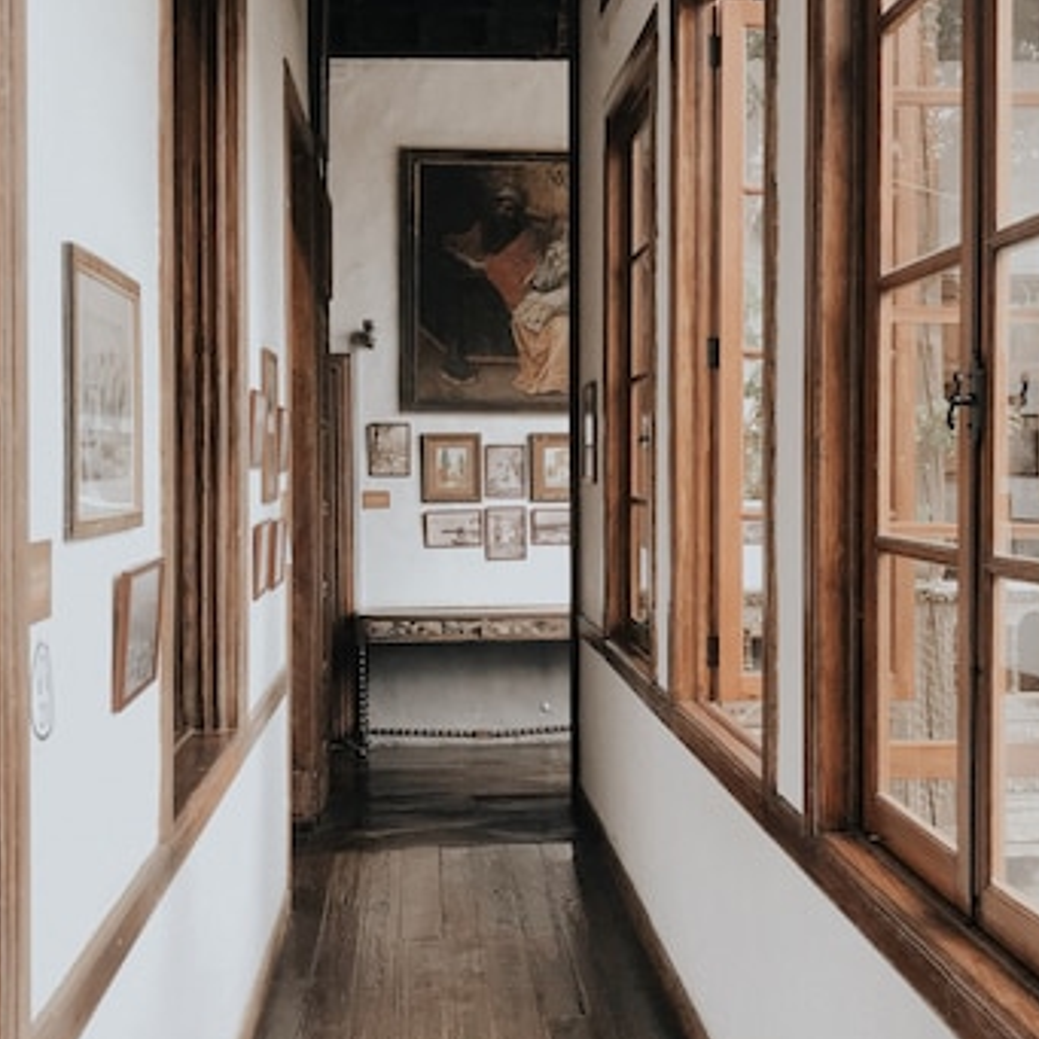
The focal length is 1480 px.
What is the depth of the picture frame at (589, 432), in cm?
574.8
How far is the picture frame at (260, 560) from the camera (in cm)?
391.4
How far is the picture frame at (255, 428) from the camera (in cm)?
386.9
